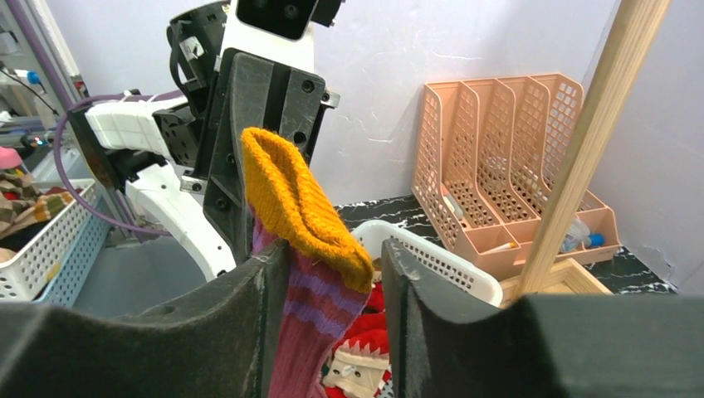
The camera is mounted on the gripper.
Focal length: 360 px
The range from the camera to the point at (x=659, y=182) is 687 mm.
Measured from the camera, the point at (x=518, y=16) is 706 mm away.
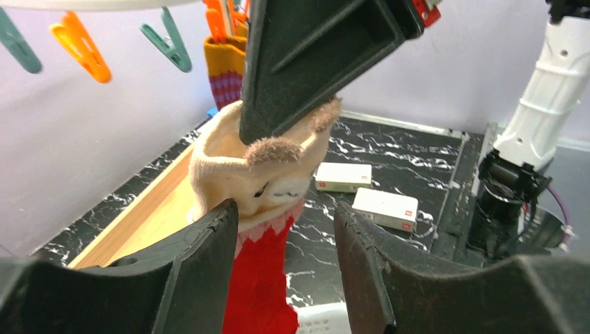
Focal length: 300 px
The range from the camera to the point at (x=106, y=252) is 570 mm.
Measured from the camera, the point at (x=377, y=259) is 78 mm away.
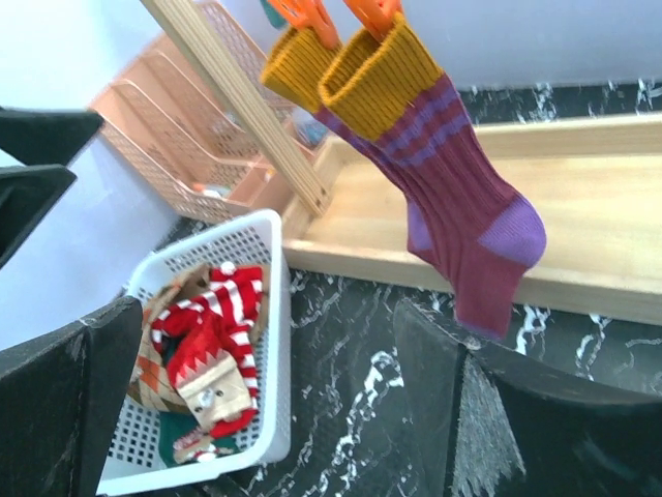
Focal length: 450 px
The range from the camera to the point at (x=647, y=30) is 595 mm.
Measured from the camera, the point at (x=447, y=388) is 102 mm away.
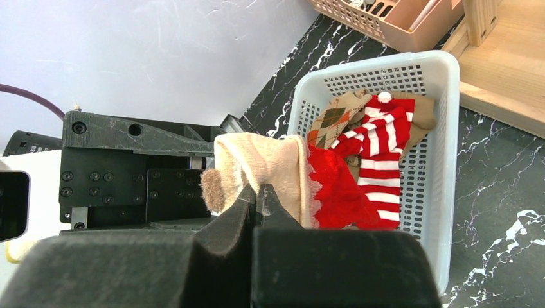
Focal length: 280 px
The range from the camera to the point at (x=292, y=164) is 169 mm.
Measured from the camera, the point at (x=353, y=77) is 486 mm away.
